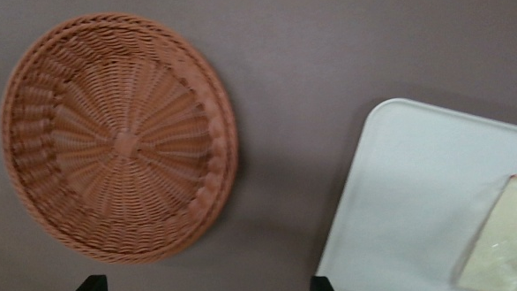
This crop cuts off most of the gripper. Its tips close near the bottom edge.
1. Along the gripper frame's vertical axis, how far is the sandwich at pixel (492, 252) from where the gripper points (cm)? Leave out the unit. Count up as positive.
-8.5
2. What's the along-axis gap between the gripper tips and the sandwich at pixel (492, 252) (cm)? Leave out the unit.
22.9
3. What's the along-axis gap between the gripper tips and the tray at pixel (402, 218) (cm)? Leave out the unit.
24.4
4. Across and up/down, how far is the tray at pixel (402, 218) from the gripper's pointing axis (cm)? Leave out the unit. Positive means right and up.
(21.4, -4.8)
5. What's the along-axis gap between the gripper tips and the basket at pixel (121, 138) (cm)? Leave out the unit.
28.5
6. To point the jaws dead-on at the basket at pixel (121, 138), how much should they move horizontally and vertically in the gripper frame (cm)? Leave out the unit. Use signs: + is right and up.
(-13.4, 4.6)
